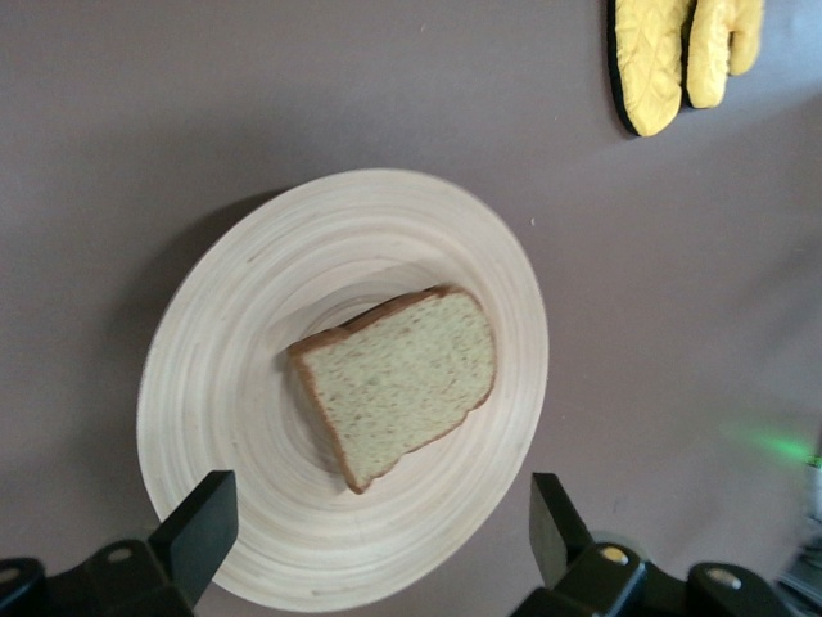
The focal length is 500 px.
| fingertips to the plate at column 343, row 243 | 7.7 inches |
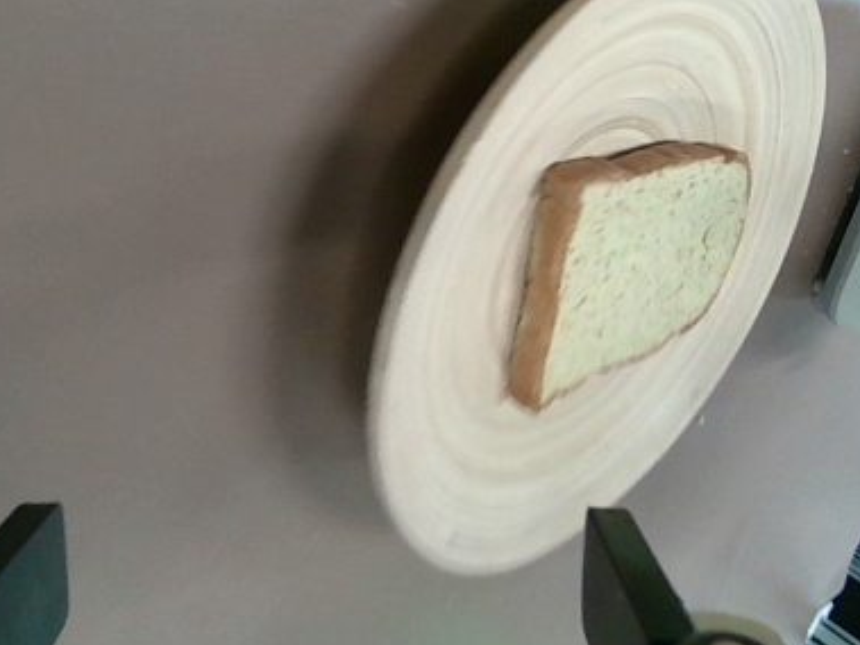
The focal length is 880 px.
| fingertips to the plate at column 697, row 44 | 10.9 inches |
